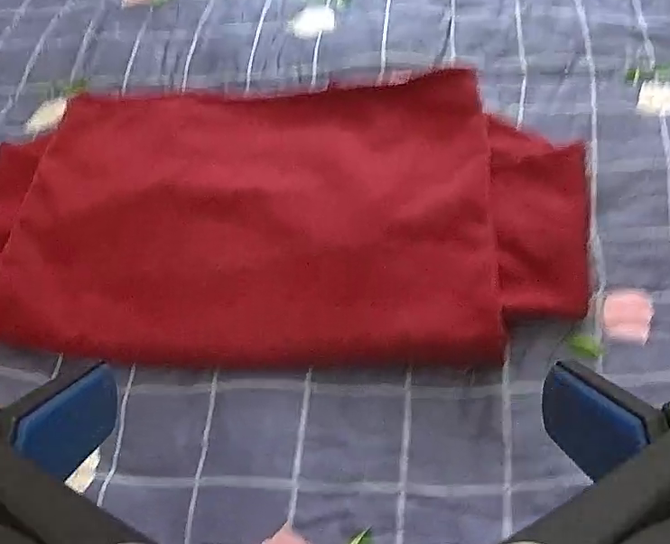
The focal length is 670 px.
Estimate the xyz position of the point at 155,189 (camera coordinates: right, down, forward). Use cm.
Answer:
(-14.6, -6.6, 52.8)

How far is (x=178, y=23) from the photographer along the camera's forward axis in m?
0.682

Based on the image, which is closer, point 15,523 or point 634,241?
point 15,523

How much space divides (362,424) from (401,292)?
0.095 metres

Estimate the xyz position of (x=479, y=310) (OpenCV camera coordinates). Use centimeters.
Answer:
(9.6, 2.7, 44.1)

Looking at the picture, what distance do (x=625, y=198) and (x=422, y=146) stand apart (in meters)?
0.174

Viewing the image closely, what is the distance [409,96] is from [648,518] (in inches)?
20.21

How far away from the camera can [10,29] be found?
0.712 m

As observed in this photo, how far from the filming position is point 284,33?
2.155 ft

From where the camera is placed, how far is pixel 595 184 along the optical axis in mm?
518

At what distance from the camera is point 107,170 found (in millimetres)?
545

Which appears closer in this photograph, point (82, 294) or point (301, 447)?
point (301, 447)

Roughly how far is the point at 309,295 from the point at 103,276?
0.163 metres

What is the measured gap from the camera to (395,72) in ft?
1.964

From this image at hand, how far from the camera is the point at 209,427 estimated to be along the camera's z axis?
0.448 meters

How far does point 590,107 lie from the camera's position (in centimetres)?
55.9

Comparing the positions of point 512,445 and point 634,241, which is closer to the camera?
point 512,445
